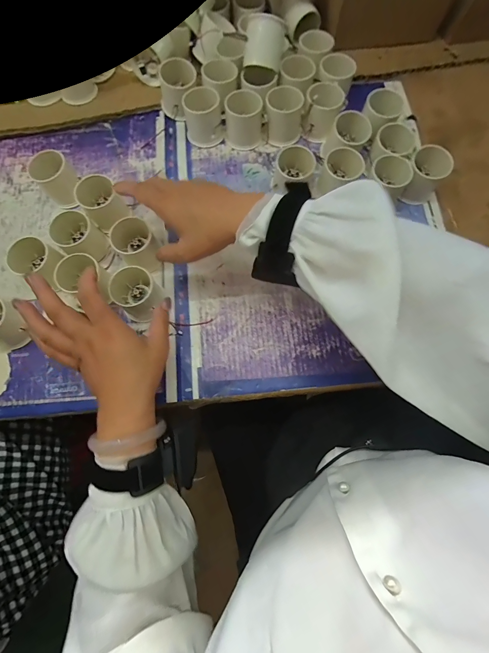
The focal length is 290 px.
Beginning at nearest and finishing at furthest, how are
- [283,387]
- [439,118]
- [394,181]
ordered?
[283,387] → [394,181] → [439,118]

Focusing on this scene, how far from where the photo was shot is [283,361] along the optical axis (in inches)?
14.05

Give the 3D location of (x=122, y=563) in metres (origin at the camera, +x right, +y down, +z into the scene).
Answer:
(-0.101, 0.196, 0.238)

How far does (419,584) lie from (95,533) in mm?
243

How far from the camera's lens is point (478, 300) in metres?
0.199

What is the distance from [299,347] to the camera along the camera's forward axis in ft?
1.185

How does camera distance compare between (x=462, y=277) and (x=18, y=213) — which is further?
(x=18, y=213)

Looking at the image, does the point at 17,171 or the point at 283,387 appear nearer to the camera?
the point at 283,387

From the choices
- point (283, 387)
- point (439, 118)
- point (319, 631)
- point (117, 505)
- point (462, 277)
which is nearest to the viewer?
point (319, 631)

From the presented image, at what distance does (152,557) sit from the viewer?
0.249 m

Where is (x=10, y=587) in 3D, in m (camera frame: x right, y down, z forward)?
(-0.321, 0.358, 0.396)

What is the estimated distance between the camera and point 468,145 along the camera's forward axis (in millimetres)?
443

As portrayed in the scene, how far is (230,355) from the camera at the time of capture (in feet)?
1.177

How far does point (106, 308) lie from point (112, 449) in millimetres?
131

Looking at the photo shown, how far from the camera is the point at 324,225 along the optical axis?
0.756 feet

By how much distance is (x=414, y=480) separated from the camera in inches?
8.54

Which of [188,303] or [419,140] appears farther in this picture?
[419,140]

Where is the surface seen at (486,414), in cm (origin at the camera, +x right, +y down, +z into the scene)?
(19.5, 7.1, 23.3)

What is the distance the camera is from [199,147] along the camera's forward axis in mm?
432

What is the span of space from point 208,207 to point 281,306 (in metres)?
0.160

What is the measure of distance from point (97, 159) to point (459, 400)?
54.9cm

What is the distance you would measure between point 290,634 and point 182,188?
34.2 cm

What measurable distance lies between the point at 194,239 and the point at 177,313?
123 mm
